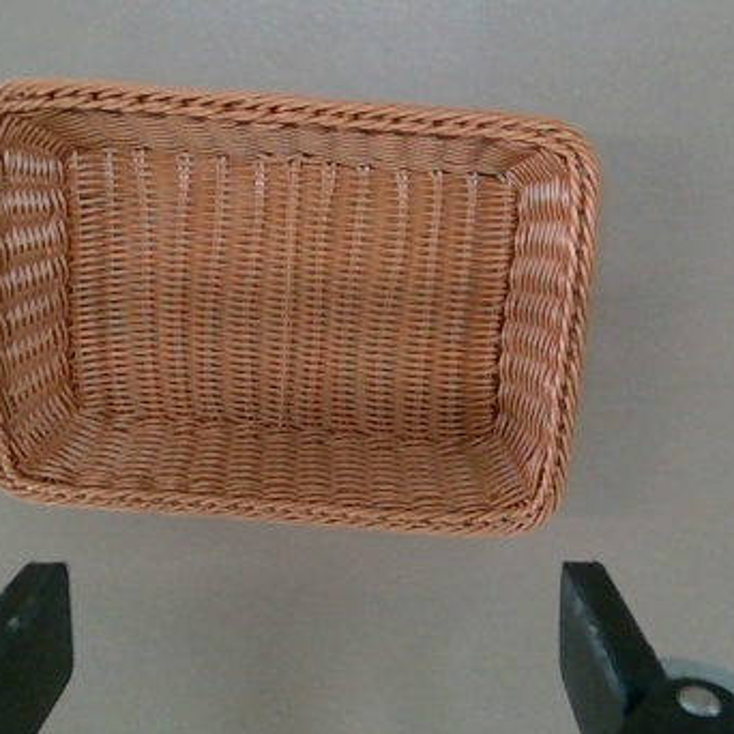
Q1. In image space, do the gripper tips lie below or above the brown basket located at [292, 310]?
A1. below

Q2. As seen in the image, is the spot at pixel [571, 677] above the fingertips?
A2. no

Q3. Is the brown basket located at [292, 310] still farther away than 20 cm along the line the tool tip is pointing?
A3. yes

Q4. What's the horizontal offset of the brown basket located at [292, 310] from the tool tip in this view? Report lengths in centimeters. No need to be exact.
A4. 4 to the left

